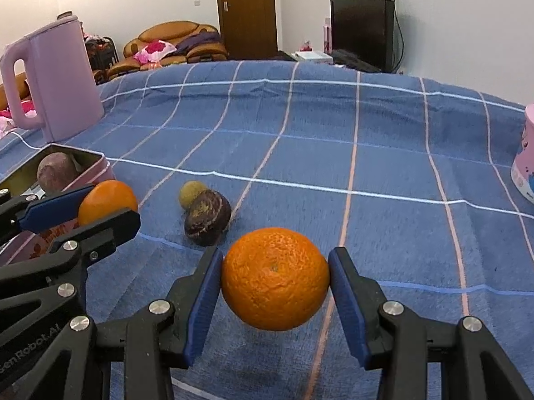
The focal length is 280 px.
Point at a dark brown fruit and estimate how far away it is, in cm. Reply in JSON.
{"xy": [208, 214], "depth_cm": 19.0}
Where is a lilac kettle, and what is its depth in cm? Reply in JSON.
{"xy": [65, 93], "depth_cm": 36.8}
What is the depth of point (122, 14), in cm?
315.1
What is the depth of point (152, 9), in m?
3.25
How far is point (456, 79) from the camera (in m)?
1.02
